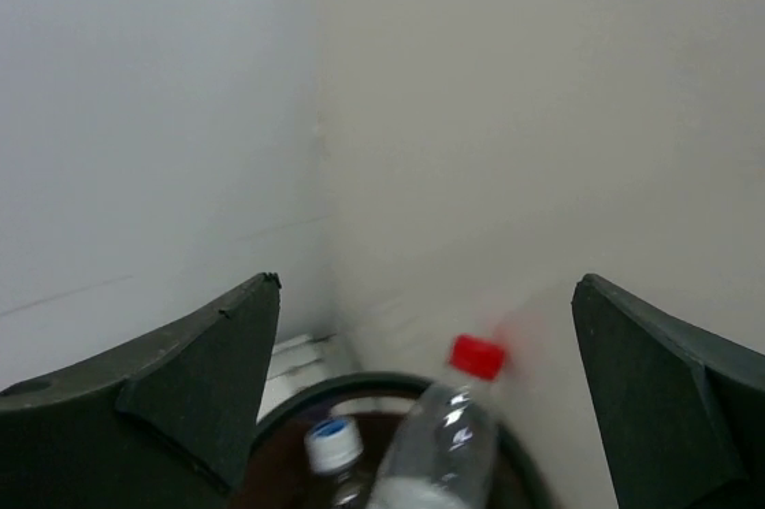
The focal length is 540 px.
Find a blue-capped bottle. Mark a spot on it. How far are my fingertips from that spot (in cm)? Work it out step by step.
Where the fingertips would meet: at (425, 286), depth ~ 14.9 cm
Blue-capped bottle: at (337, 446), depth ~ 34.0 cm
Ahead = object depth - fingertip depth = 34.0 - 14.9 = 19.1 cm
Right of the fingertips ~ -5.9 cm
Down from the fingertips ~ 13.0 cm
Distance = sqrt(ahead**2 + right**2 + down**2) = sqrt(19.1**2 + (-5.9)**2 + 13.0**2) = 23.8 cm
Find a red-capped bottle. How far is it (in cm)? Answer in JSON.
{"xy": [434, 448], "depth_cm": 30.4}
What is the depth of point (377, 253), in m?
0.49
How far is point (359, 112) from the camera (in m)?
0.44
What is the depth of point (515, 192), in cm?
28.9
